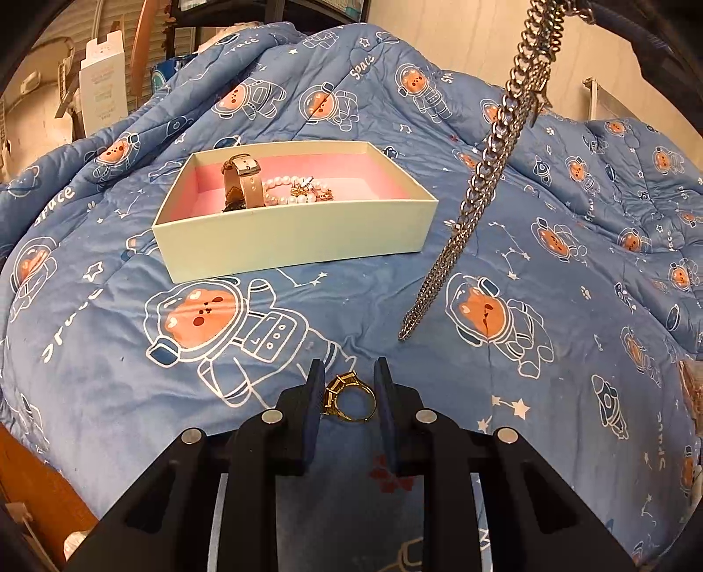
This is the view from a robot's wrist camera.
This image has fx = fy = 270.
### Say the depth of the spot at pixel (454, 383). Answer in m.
Its depth is about 0.142 metres.

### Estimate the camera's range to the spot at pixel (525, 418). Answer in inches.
5.0 inches.

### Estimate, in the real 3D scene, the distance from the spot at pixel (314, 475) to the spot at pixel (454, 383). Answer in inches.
Looks like 3.6 inches.

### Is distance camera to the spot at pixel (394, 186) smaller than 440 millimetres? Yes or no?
Yes

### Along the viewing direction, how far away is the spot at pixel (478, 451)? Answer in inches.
About 2.5 inches from the camera.

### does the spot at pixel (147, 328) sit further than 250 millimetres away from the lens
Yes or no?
No

